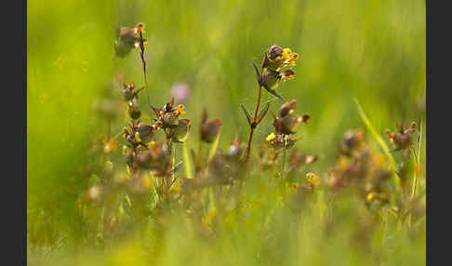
> camera to the reddish stem seen at (x=253, y=127) distance pls
Measure in cm.
about 91.4 cm
> Hey, how wide's the dried flower head seen at (x=401, y=137)? Measure in cm.
about 2.5 cm
> Quick check: how far is the reddish stem seen at (x=253, y=127) from the grass blade seen at (x=378, y=141)? Measure in cm.
about 15.0 cm
